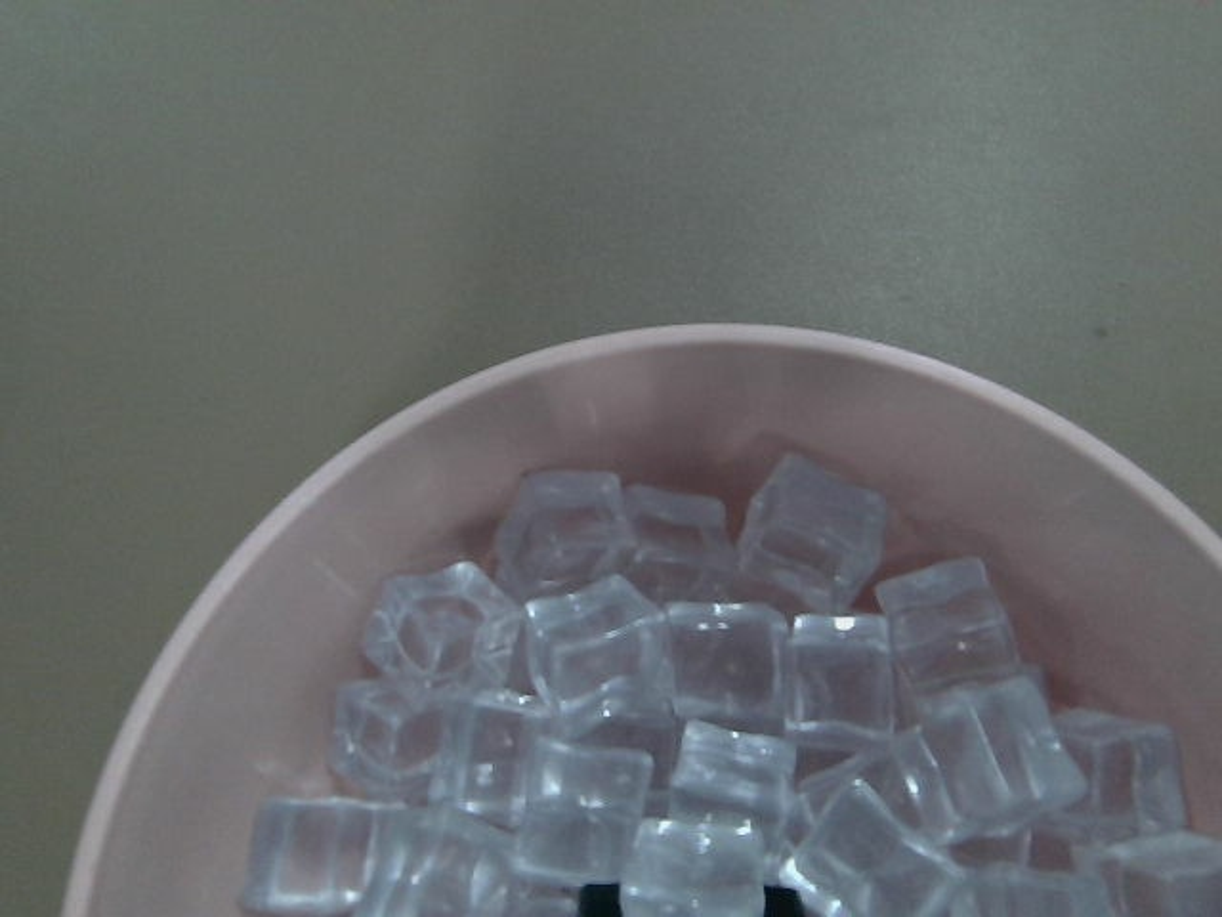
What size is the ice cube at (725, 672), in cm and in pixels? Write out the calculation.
Actual size ≈ 2.4 cm
Endpoints: (724, 727), (728, 603)
Size in the image = √((728 - 724)² + (727 - 603)²) = 124 px
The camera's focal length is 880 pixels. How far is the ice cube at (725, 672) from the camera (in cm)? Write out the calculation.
Distance from the camera = focal length · actual size / size in the image = 880 · 2.4 / 124 = 17.0 cm
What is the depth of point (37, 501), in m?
0.26
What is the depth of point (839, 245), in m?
0.26
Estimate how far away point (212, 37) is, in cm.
29.2
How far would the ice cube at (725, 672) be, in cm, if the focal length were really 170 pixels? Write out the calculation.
Distance from the camera = focal length · actual size / size in the image = 170 · 2.4 / 124 = 3.3 cm
